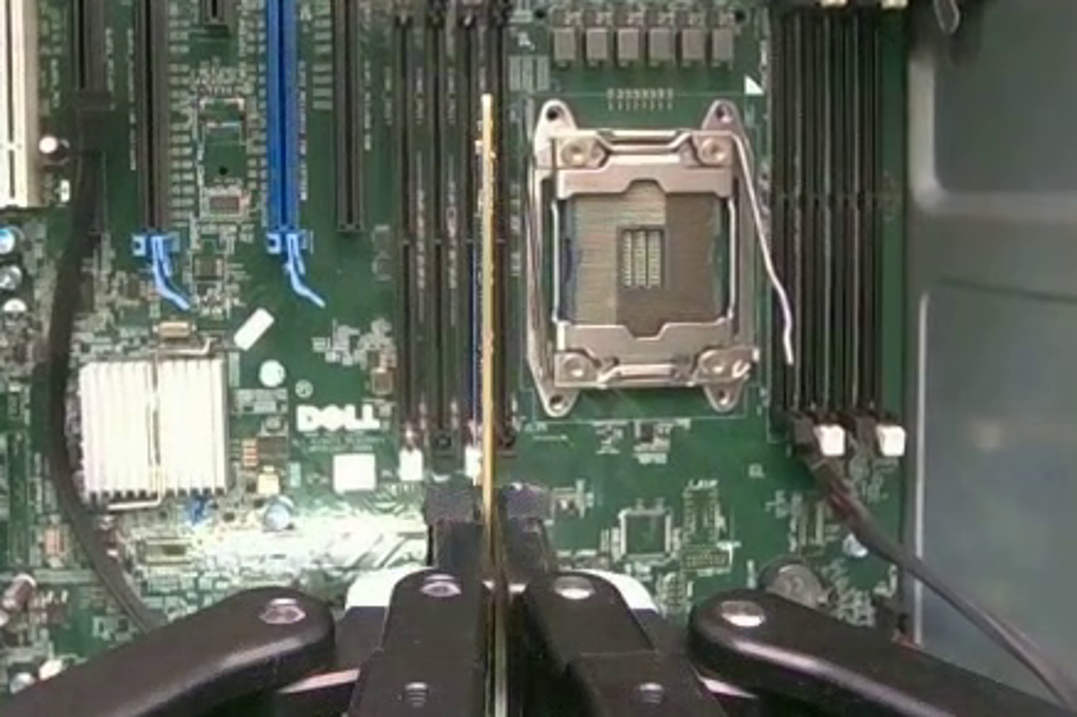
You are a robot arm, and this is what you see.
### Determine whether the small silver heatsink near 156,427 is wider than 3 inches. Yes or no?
No

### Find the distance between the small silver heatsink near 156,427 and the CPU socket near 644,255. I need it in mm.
Best guess: 166 millimeters.

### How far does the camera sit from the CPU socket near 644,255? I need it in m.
0.318 meters, roughly.

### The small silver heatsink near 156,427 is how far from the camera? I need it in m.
About 0.305 meters.

